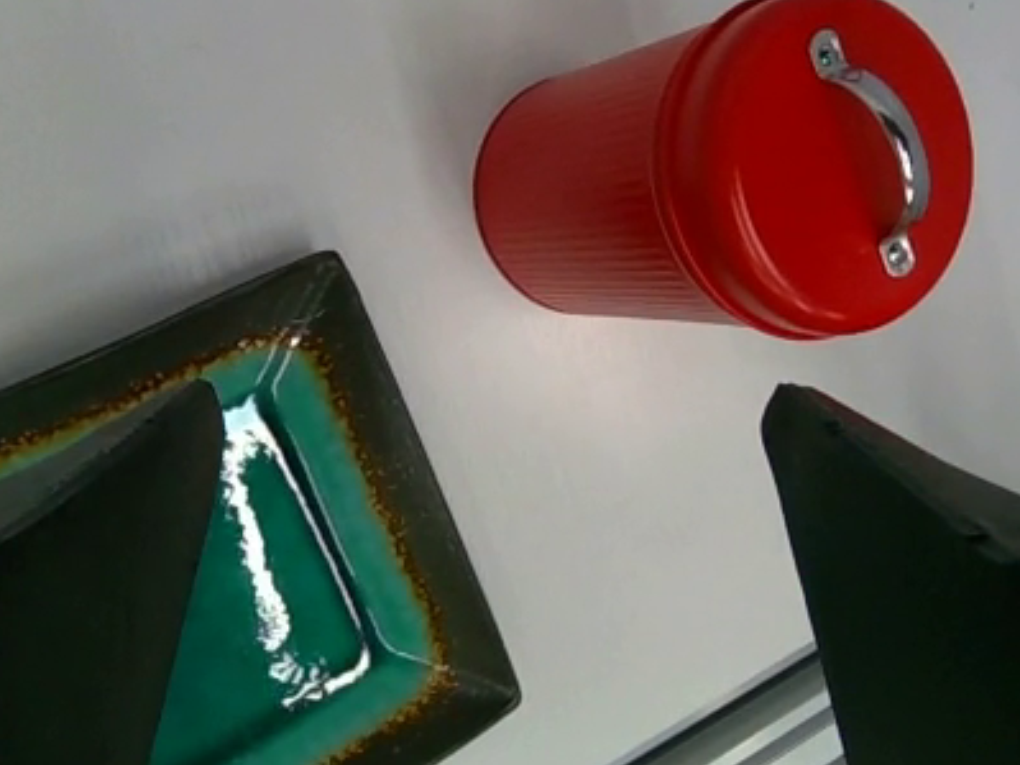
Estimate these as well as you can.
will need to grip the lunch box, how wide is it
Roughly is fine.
0.09 meters
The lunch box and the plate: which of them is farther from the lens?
the plate
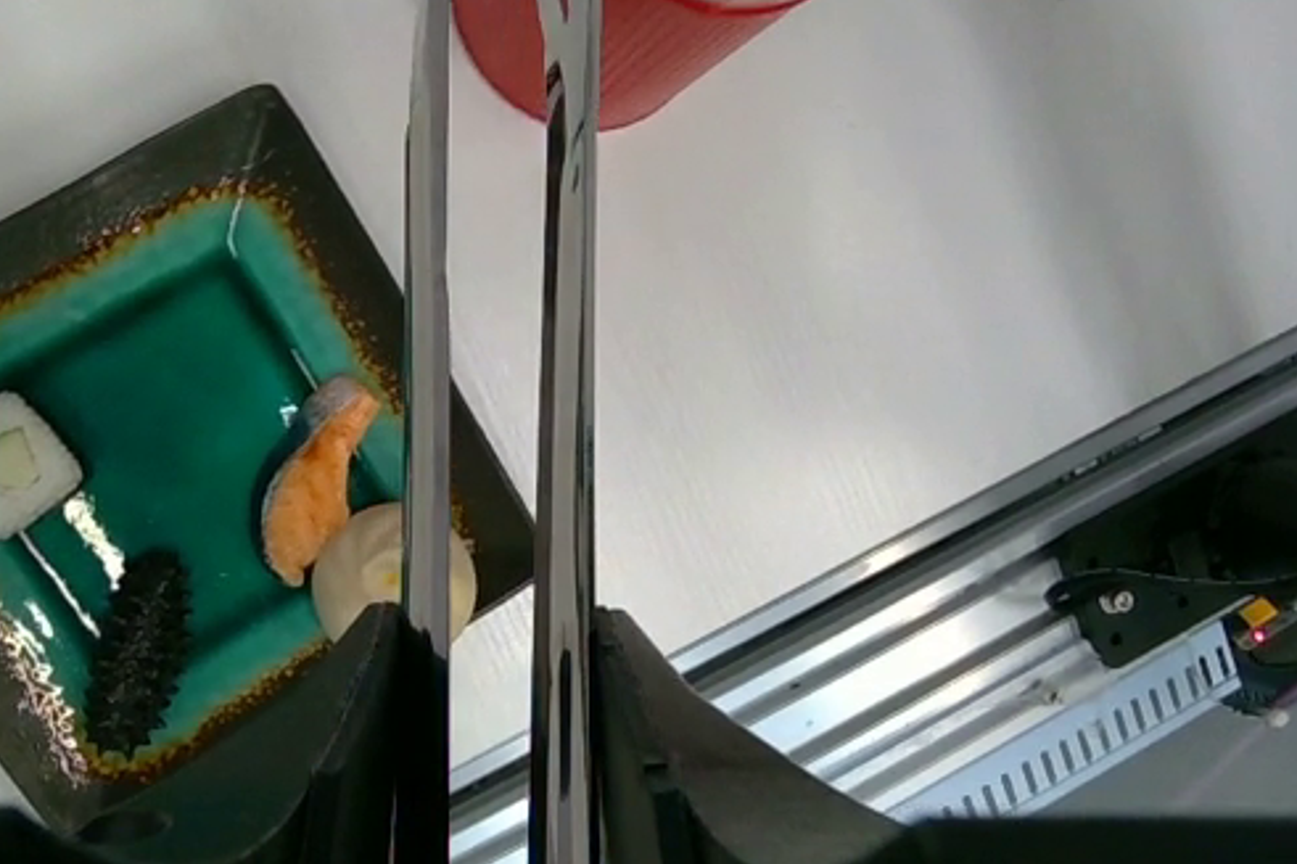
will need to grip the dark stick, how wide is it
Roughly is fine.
0.03 meters
